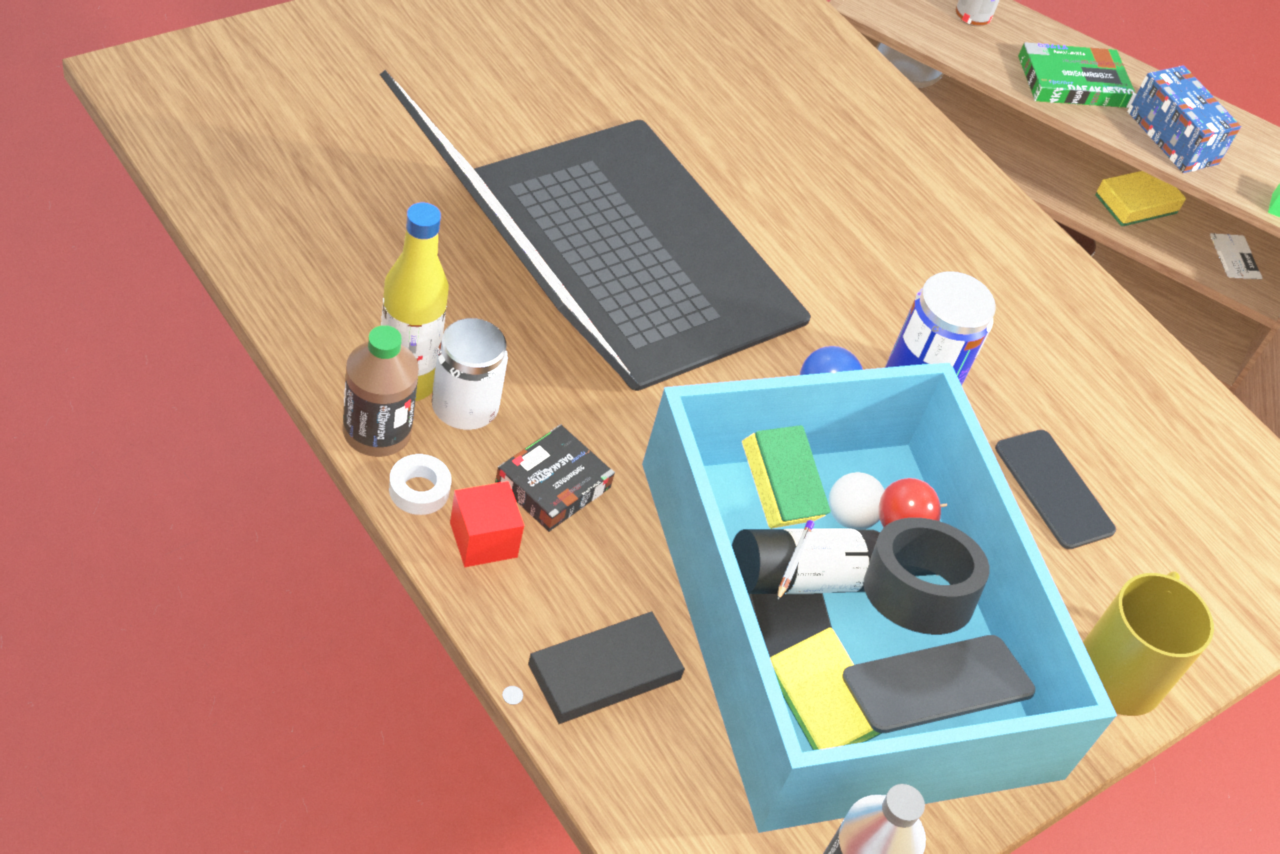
Query: the depth at the surface at x=930, y=539, in centimetres? Leave out the unit.
Result: 154
Query: what is distance of the box at x=605, y=667 to the camera
(in centimetres) Leave out the unit.
Result: 148
Query: How far away does the coin at x=512, y=695 sit from the point where this was shot, in centimetres? Leave out the unit.
Result: 147
Query: What's the length of the vector from the surface at x=621, y=128 to the phone at x=1055, y=489, in centimetres? Leave out the unit.
Result: 66
